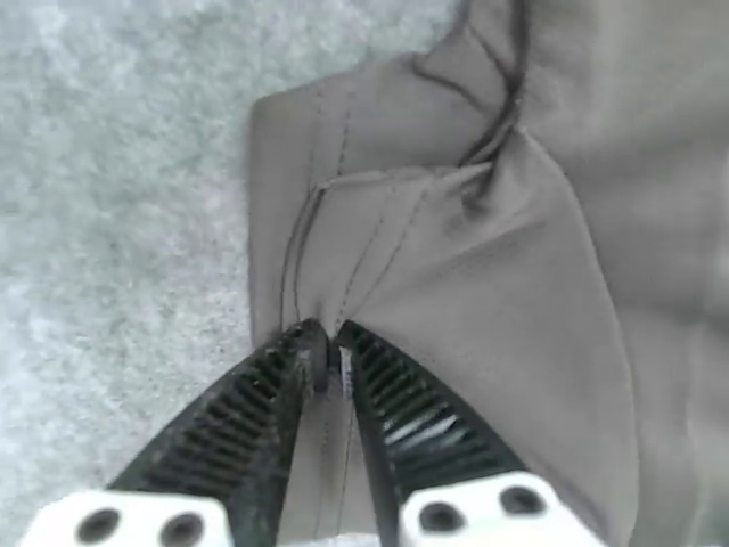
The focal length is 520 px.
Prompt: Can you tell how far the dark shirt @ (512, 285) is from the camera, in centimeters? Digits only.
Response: 12.2

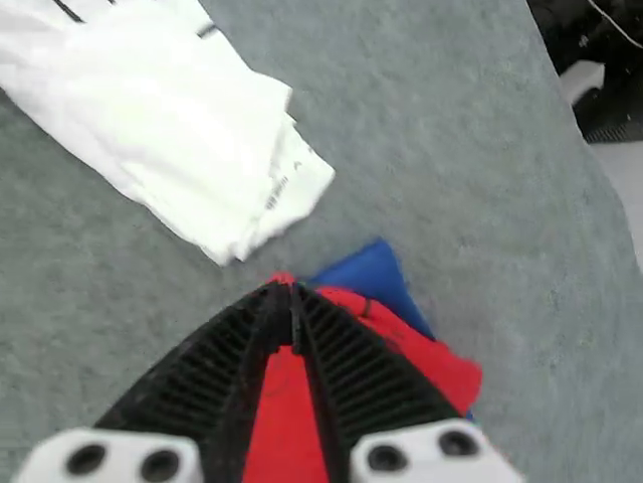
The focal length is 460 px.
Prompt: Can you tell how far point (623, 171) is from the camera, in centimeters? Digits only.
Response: 85.6

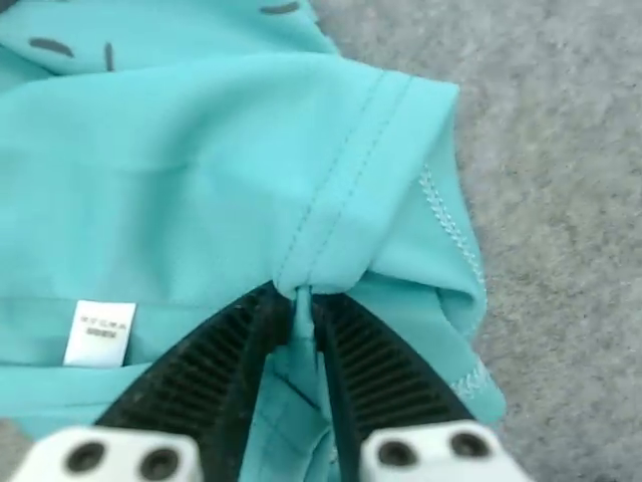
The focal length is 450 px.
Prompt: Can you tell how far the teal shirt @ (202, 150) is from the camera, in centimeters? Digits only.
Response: 12.9

